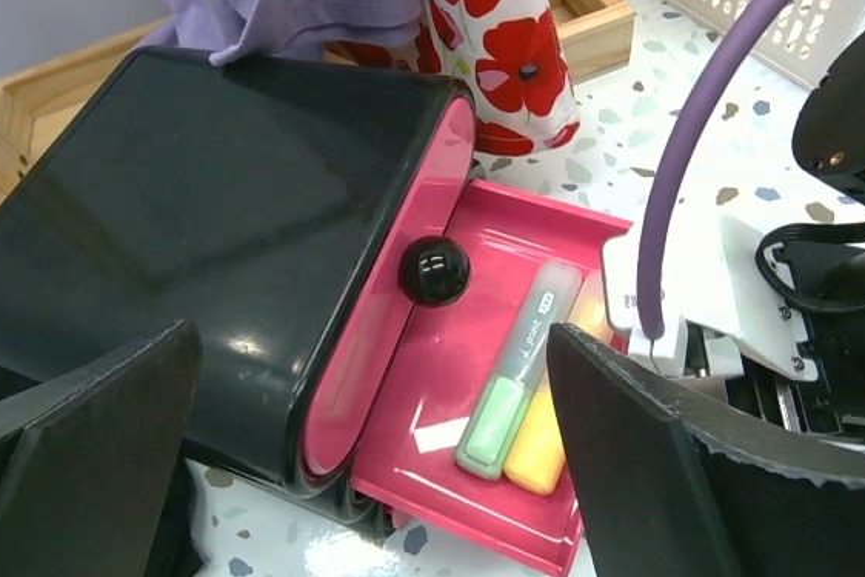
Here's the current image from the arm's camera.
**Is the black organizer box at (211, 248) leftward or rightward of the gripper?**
Left.

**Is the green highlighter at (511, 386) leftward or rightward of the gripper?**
Right.

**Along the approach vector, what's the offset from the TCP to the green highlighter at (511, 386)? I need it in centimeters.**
5.5 centimeters.

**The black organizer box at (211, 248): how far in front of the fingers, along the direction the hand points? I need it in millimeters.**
78 millimeters.

